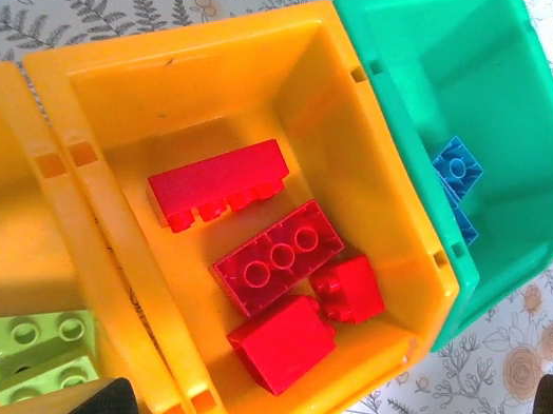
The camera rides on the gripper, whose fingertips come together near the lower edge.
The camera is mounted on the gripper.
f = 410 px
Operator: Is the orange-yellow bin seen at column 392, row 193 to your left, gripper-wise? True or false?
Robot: False
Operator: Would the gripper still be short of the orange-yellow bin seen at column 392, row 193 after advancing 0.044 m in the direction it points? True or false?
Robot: True
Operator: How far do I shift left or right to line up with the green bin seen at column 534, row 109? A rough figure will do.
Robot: Roughly 12 cm to the right.
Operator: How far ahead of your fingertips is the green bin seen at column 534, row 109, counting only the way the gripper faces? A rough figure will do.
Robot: 18 cm in the pointing direction.
